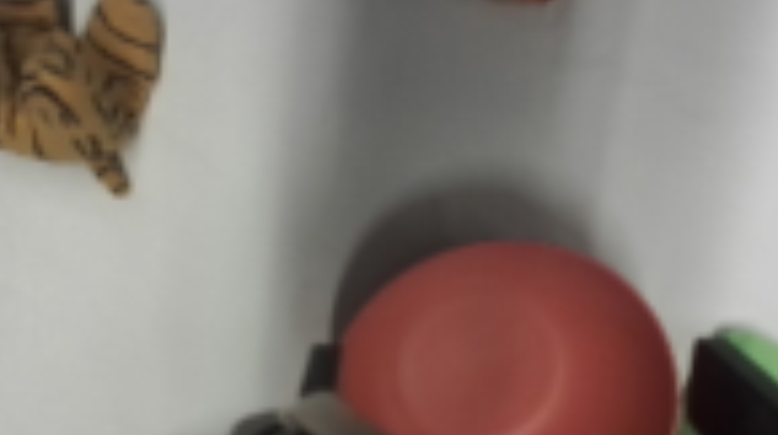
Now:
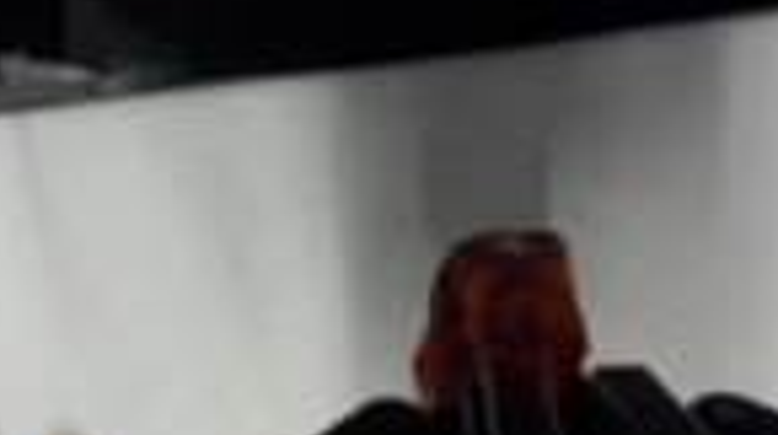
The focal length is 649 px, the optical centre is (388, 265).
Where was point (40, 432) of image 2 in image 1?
out of view
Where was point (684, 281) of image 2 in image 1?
out of view
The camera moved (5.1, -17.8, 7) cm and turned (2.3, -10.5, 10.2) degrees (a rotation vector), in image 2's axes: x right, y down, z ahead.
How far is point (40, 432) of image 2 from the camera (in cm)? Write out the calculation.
Same point in image 1: out of view, so can't triangulate
Depth ≈ 27.2 cm
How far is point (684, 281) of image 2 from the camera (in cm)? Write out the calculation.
Same point in image 1: out of view, so can't triangulate
Depth ≈ 23.9 cm
